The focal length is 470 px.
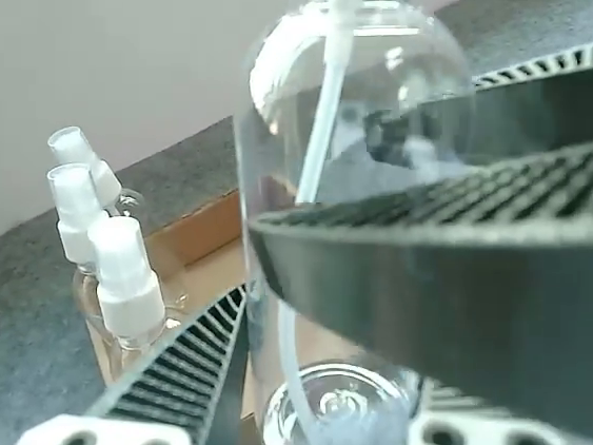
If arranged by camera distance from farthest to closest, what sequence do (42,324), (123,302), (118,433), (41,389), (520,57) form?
1. (520,57)
2. (42,324)
3. (41,389)
4. (123,302)
5. (118,433)

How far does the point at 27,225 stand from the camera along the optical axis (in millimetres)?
433

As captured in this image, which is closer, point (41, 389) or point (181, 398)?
point (181, 398)

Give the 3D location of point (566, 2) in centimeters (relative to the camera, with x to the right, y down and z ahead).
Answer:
(31.3, -25.5, 55.6)

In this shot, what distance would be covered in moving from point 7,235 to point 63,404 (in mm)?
206

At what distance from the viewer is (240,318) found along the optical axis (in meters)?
0.118

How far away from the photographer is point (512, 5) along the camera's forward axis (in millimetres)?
576

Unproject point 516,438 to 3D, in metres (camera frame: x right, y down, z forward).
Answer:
(0.034, 0.033, 0.074)

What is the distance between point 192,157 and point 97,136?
0.287 feet

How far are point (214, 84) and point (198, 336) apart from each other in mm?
413

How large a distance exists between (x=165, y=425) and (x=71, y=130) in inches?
7.98

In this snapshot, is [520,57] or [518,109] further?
[520,57]

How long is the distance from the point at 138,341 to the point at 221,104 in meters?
0.355

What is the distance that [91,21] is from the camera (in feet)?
1.280

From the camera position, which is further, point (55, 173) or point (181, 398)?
point (55, 173)

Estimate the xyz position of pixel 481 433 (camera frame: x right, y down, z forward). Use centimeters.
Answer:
(2.8, 3.2, 7.4)

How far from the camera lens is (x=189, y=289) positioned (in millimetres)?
337

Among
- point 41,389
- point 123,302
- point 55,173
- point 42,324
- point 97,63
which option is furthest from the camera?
point 97,63

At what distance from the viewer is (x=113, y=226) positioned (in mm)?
168

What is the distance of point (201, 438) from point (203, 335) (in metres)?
0.029

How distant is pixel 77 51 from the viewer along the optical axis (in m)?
0.395

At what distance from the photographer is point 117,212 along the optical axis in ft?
0.878

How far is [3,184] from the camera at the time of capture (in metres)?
0.412
